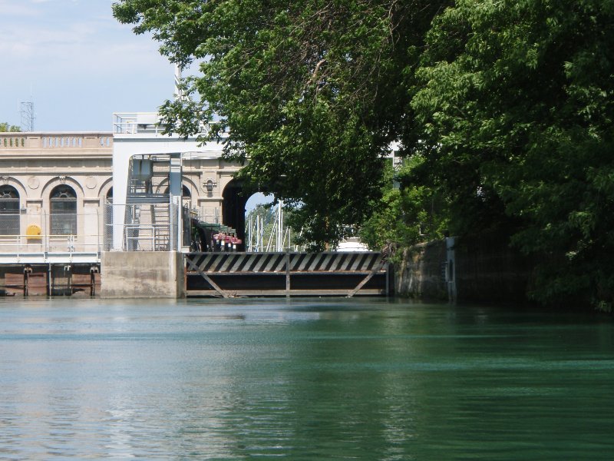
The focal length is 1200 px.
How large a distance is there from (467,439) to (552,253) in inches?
815

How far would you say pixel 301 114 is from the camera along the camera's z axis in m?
24.7

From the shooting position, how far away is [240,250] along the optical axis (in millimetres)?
65688

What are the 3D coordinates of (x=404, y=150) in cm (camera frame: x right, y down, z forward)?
(260, -213, 3177)

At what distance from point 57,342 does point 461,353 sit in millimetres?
6599

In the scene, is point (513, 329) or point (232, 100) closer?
point (513, 329)

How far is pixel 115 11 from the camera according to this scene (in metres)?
34.2

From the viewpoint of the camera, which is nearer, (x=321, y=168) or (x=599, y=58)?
(x=599, y=58)

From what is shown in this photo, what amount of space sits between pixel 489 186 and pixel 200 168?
45.9m

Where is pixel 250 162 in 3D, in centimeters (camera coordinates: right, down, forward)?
(-133, -160, 2814)

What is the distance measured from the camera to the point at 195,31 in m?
30.1

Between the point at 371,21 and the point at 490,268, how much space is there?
40.8ft

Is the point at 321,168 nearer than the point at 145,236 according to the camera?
Yes

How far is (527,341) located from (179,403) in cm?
802

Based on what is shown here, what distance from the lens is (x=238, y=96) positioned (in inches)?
1033

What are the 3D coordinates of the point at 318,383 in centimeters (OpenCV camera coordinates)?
(10, 139, 1085)

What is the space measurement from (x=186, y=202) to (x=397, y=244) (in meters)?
22.3

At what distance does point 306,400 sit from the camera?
31.2 ft

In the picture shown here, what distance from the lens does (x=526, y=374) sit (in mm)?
11500

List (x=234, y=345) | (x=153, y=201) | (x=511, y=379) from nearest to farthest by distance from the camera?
(x=511, y=379), (x=234, y=345), (x=153, y=201)

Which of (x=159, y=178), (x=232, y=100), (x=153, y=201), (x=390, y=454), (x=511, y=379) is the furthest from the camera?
(x=159, y=178)

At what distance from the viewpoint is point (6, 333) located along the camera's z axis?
20562 mm

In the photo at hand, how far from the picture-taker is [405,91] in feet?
85.6
